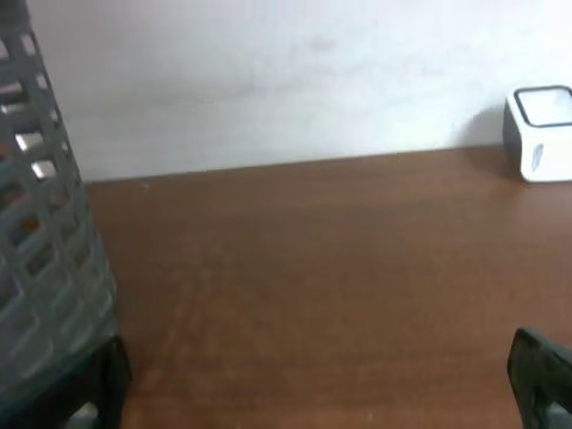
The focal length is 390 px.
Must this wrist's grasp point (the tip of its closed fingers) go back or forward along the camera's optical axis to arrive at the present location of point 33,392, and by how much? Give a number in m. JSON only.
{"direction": "back", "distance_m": 0.025}

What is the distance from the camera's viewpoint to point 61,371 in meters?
0.076

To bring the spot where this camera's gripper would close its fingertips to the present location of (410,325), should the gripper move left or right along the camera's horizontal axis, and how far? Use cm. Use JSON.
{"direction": "right", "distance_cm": 9.4}

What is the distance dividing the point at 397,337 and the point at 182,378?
171 millimetres

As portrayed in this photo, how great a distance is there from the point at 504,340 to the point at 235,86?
493 millimetres

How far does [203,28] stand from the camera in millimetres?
561

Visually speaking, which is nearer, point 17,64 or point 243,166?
point 17,64

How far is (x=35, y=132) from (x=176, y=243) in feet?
0.798

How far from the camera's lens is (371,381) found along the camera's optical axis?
27.3 centimetres

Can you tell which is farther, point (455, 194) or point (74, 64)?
point (74, 64)

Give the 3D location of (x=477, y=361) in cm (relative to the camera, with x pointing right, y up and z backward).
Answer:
(13.9, -10.7, -26.8)

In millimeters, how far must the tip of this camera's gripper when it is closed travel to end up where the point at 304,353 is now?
225

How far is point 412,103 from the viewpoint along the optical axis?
22.28 inches

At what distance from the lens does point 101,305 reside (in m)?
0.323

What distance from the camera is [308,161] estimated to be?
0.633m

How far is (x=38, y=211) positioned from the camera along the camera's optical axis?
253 millimetres

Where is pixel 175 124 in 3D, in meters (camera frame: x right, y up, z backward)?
(-0.176, 0.145, -0.642)

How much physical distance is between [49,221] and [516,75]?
1.911 ft

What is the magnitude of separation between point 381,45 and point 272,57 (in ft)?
0.518

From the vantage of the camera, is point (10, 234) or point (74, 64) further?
point (74, 64)

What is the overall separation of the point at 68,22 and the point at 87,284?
1.526 ft

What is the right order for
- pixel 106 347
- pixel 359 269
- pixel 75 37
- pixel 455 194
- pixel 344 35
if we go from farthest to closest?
pixel 75 37 > pixel 344 35 > pixel 455 194 > pixel 359 269 > pixel 106 347

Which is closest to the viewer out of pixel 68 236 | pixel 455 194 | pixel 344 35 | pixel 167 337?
pixel 68 236

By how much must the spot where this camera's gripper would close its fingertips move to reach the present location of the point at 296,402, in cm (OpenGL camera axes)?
(0.0, -9.8, -17.6)

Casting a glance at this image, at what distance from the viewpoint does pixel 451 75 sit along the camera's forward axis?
0.537 m

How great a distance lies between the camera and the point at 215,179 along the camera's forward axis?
63.1 cm

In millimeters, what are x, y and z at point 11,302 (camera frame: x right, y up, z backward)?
(-154, -49, -230)
